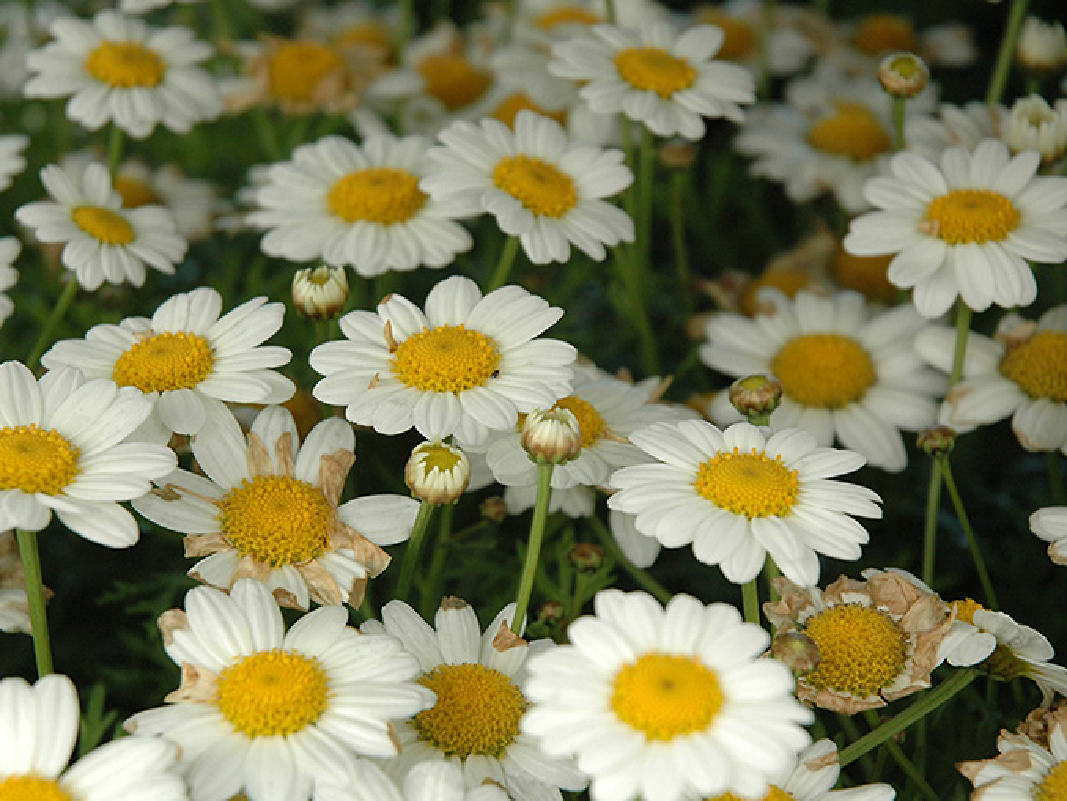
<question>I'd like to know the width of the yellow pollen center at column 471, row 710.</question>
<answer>1.5 centimeters.</answer>
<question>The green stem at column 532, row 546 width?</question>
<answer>0.2 centimeters.</answer>
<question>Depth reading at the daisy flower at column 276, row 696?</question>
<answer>26.2 centimeters.</answer>
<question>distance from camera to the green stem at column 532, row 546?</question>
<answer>27.0 centimeters.</answer>
